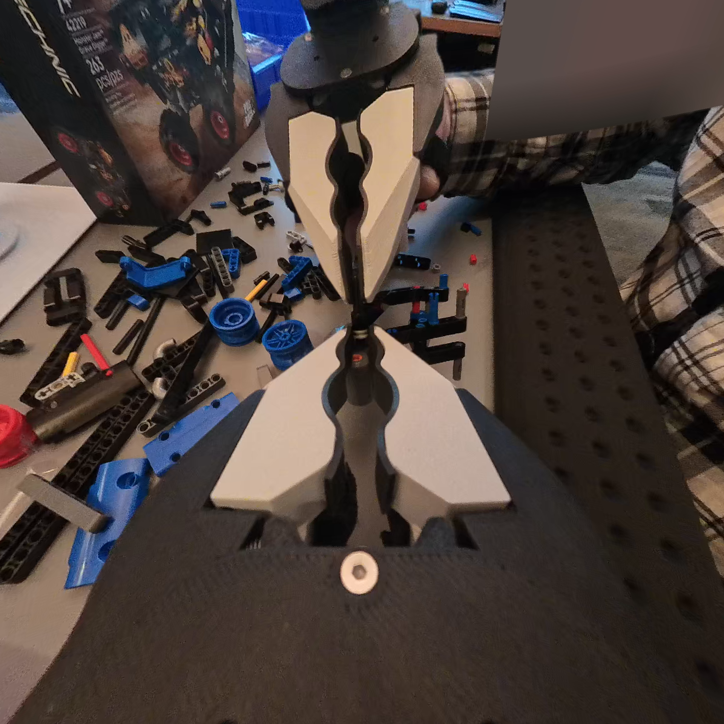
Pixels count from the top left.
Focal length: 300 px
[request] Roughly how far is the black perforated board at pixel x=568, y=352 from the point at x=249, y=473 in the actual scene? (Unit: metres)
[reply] 0.217 m
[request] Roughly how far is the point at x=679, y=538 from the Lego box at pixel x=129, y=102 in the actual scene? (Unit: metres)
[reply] 0.453 m
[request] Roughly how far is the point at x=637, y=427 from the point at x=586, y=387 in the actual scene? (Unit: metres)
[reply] 0.032 m
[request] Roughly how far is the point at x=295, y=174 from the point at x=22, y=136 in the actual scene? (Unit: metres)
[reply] 0.527 m
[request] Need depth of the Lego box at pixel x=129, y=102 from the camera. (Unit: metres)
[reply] 0.240 m
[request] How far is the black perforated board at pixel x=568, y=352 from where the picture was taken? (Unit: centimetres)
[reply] 20.6 cm
